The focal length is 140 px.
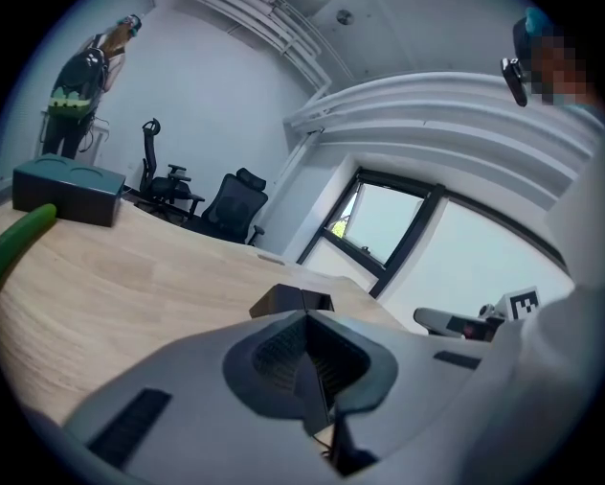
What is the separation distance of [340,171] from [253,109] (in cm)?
148.6

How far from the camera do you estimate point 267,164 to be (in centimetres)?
197.0

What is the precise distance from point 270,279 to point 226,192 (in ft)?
4.182

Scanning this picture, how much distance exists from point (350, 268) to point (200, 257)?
4.067 ft

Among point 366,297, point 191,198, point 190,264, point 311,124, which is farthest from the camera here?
point 311,124

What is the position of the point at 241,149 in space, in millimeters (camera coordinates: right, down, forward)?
(-832, -1274, 1689)

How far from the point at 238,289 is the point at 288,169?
1.795 metres

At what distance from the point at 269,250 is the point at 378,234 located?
1.269 meters

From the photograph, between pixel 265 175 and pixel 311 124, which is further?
pixel 265 175

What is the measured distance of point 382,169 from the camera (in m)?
1.258

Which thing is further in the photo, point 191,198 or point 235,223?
point 235,223

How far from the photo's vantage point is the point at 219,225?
51.14 inches

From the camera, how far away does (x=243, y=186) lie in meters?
1.394

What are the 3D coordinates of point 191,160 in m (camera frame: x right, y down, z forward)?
(-1.412, -1.041, 1.434)

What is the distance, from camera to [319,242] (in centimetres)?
166.9

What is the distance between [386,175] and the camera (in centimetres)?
126.0

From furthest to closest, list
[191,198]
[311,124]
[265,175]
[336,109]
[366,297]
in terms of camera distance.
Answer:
[265,175]
[311,124]
[336,109]
[191,198]
[366,297]

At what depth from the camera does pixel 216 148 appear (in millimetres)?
1524

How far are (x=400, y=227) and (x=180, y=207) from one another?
8.817 ft

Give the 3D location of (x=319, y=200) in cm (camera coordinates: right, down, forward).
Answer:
(17.3, -43.2, 145.6)

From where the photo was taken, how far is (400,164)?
1.005m

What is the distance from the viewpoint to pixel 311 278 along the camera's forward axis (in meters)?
0.573

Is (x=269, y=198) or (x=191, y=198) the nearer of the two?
(x=191, y=198)
